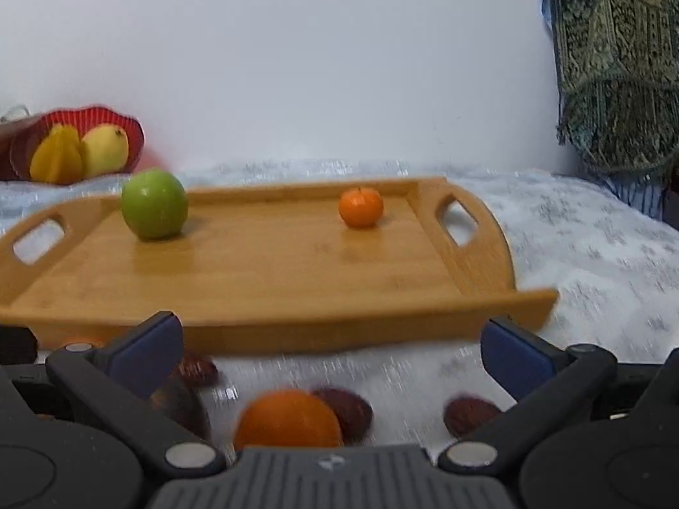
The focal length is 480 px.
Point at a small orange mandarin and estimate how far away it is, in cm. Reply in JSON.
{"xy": [358, 204], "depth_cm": 38.6}
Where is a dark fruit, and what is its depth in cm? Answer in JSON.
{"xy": [355, 414], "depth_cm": 18.2}
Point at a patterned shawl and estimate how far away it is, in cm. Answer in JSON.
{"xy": [675, 58], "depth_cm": 64.0}
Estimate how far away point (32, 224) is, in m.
0.348
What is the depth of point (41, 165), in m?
0.581
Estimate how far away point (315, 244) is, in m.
0.366
